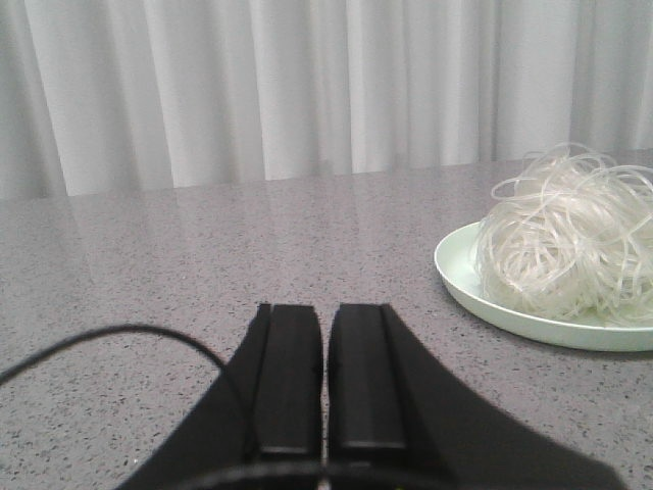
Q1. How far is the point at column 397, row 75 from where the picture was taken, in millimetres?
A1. 682 millimetres

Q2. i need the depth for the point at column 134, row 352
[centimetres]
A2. 31.0 centimetres

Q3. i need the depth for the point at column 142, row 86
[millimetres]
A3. 671 millimetres

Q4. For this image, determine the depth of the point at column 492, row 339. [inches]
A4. 11.6 inches

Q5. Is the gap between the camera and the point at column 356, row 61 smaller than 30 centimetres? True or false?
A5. false

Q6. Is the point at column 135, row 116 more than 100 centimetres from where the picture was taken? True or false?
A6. false

